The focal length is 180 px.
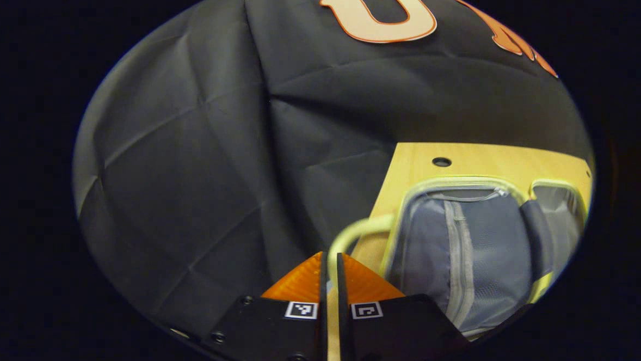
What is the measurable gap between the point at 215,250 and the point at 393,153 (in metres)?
0.744

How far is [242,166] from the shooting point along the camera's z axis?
0.510 metres

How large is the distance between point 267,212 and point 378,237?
17.36 inches

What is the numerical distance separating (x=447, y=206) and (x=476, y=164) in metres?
0.283

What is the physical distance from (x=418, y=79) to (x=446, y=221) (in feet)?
1.474

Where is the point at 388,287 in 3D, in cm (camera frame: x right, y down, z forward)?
(4.0, 7.2, 8.0)

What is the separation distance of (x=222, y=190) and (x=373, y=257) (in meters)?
0.453

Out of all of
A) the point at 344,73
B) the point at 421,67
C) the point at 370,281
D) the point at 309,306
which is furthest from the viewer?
the point at 344,73

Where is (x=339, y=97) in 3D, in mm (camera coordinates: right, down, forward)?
(60, -320, 525)

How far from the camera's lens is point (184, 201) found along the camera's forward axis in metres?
0.374

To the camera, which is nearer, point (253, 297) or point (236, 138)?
point (253, 297)

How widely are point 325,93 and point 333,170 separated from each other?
337 millimetres

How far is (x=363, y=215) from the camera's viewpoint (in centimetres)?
77.5

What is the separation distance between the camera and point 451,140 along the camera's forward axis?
1.548 feet

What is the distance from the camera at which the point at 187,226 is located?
373mm

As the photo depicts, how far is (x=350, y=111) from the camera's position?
55.3cm

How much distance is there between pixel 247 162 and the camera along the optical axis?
52.2 cm

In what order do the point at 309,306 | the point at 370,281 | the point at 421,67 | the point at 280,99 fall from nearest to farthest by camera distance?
the point at 309,306
the point at 370,281
the point at 421,67
the point at 280,99

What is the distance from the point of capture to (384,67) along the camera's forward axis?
38.9cm

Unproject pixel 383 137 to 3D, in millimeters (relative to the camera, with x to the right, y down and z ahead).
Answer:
(232, -181, 594)

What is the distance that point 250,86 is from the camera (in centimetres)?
49.0

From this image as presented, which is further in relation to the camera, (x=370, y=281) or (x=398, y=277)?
(x=398, y=277)

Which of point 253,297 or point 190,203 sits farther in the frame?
point 190,203
